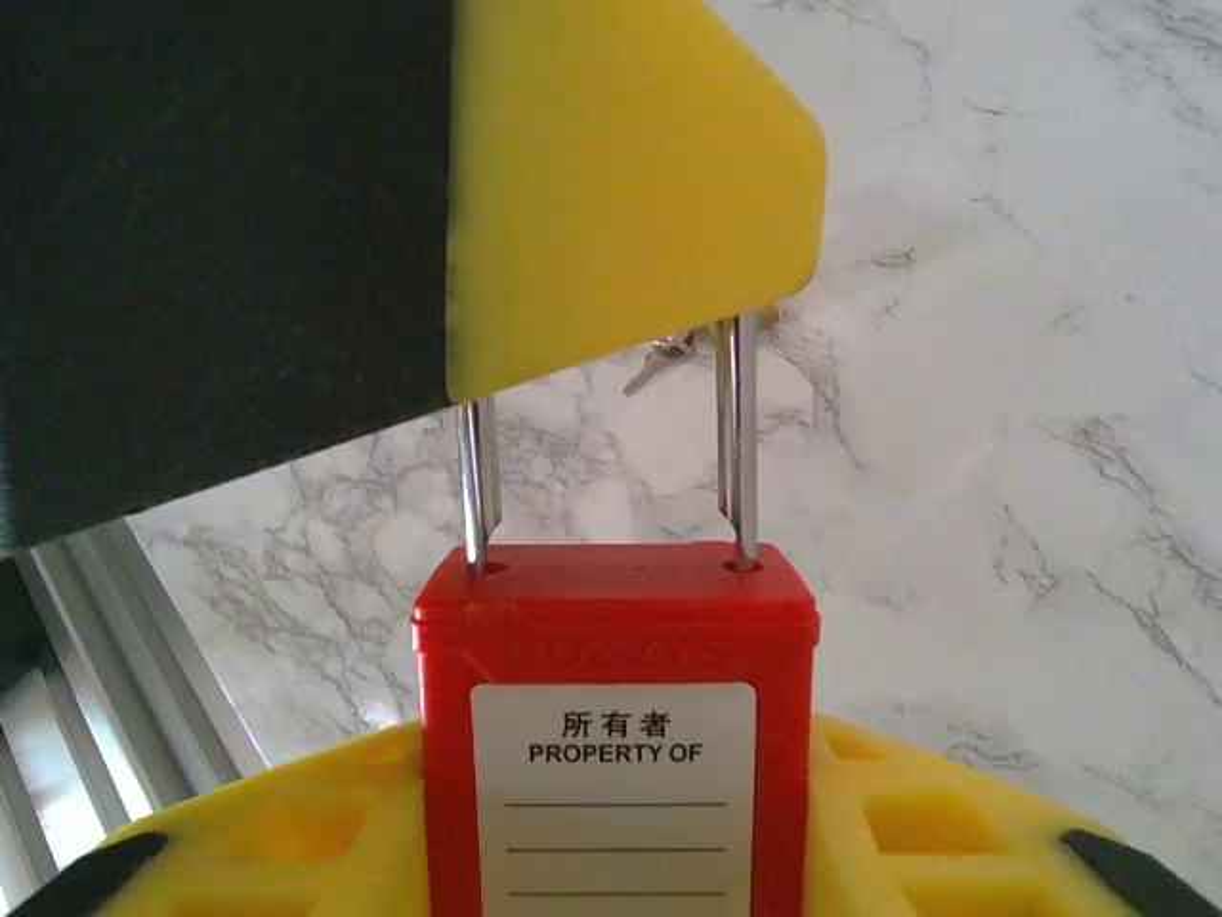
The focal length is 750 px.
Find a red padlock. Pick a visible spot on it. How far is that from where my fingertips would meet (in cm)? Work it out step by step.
Where the fingertips would meet: at (615, 755), depth ~ 9.3 cm
Red padlock: at (617, 698), depth ~ 6.9 cm
Forward = object depth - fingertip depth = 6.9 - 9.3 = -2.4 cm
Right of the fingertips ~ 0.0 cm
Down from the fingertips ~ -1.5 cm
Total distance = sqrt(forward**2 + right**2 + down**2) = sqrt((-2.4)**2 + 0.0**2 + (-1.5)**2) = 2.8 cm
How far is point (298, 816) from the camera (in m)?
0.07
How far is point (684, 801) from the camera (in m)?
0.07
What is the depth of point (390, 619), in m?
0.26
